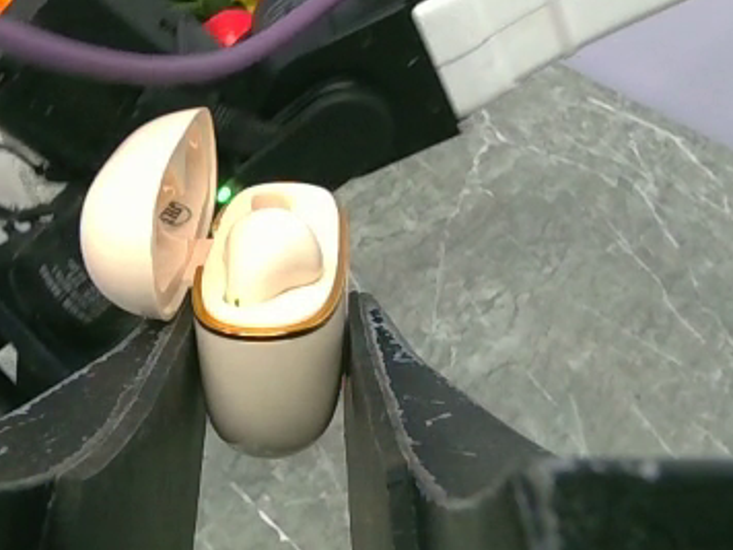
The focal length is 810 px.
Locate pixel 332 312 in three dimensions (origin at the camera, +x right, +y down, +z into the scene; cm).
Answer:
(-0.5, 0.5, 11.7)

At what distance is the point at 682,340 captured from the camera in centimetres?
58.8

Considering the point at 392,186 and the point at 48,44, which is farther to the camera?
the point at 392,186

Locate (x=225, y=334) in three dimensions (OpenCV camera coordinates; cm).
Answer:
(-2.0, 0.8, 11.2)

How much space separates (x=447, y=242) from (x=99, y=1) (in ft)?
1.357

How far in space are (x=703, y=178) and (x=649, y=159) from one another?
49 millimetres

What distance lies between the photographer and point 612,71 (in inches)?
34.87

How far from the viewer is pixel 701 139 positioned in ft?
2.627

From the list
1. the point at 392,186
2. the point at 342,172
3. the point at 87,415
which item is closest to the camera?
the point at 87,415

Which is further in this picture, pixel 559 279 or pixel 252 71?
pixel 559 279

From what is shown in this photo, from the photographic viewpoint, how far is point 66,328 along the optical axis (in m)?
0.308

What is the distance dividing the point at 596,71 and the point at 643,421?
49.5 centimetres

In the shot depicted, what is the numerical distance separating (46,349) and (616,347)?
1.312ft

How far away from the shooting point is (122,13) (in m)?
0.252

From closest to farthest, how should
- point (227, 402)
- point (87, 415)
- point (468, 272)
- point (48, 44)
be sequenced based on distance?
point (87, 415) → point (227, 402) → point (48, 44) → point (468, 272)

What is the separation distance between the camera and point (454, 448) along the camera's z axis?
0.079 meters

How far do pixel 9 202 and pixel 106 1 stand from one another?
120mm

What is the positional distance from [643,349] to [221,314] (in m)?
0.512

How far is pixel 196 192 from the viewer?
13.0 centimetres

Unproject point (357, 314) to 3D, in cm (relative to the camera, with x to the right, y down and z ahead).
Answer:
(-0.2, 0.6, 12.9)

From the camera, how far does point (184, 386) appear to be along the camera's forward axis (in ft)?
0.370

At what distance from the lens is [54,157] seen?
0.273m

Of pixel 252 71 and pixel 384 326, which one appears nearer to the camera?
pixel 384 326
